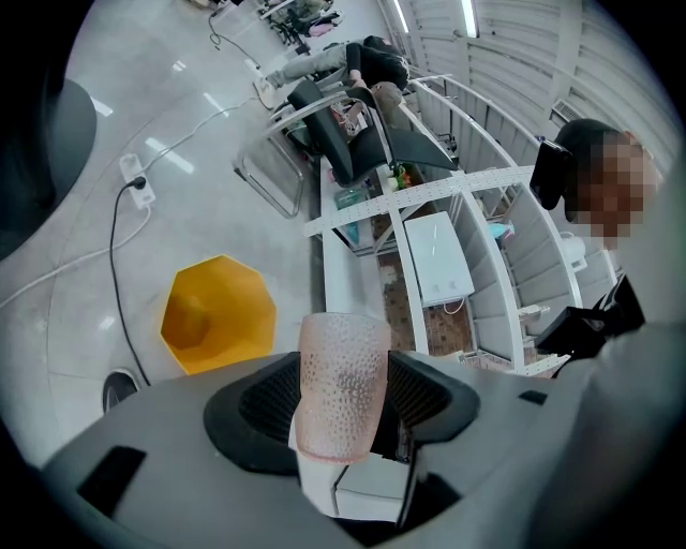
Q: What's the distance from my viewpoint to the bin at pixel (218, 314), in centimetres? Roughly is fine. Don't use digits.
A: forty centimetres
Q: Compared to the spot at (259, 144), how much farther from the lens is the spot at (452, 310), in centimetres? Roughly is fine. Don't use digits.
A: thirty-five centimetres
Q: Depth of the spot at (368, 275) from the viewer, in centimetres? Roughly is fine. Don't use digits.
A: one hundred forty-two centimetres
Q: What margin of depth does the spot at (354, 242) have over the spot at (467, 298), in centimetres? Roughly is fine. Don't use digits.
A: thirty-nine centimetres
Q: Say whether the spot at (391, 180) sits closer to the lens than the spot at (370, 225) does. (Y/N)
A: Y
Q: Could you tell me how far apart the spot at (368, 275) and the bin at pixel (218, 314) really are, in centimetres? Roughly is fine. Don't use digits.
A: one hundred eighteen centimetres
